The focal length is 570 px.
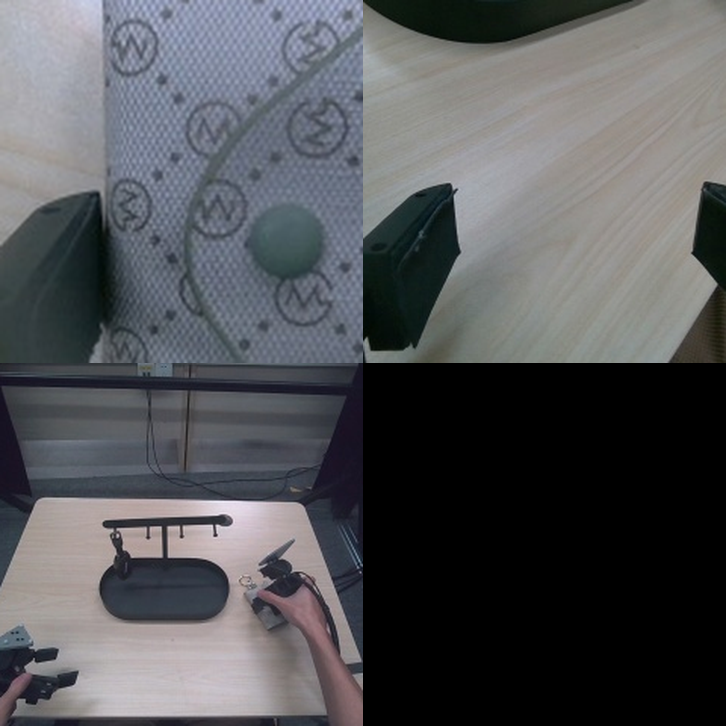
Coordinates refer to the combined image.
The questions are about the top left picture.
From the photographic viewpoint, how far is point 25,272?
0.233ft

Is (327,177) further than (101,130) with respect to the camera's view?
No

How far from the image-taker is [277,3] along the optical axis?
8.4cm

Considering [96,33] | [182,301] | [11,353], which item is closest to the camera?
[11,353]

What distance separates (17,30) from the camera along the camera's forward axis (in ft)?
0.37

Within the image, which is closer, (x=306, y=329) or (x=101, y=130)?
(x=306, y=329)

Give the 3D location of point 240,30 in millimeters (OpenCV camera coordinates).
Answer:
(9, -22, 84)

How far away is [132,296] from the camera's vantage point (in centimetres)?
9.2

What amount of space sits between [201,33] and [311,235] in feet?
0.11

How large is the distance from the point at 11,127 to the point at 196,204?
0.164ft

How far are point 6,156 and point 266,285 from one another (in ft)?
0.20

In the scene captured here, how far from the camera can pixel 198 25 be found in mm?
86

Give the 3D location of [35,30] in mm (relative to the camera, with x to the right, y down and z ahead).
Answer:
(-27, -29, 112)

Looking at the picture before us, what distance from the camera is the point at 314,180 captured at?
79 mm

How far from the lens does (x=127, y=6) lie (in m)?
0.09

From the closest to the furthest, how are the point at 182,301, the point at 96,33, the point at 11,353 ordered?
1. the point at 11,353
2. the point at 182,301
3. the point at 96,33

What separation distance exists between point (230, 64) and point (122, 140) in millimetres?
21

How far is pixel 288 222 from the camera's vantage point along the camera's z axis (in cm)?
7.8

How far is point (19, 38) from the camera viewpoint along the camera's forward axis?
113 millimetres

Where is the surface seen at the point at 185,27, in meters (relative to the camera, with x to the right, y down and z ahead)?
(0.001, -0.023, 0.086)
